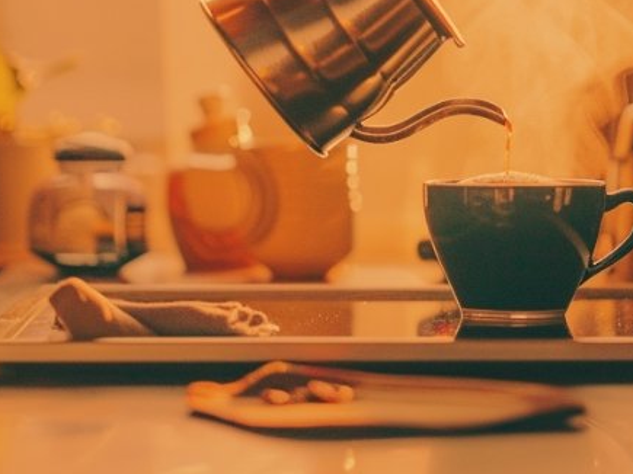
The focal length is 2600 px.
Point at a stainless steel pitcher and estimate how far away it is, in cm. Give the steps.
Pixel: (341, 38)
Edges: (208, 21), (460, 41)
Apparent size = sqrt((460 - 208)**2 + (41 - 21)**2) = 253 px
True size ~ 14.6 cm
Distance from the camera = focal length * true size / apparent size = 2600 * 14.6 / 253 = 150.0 cm
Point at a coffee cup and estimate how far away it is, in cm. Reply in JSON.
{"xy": [523, 243], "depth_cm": 141.8}
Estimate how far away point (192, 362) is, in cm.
137.5
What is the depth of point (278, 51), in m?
1.497
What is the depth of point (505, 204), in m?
1.419
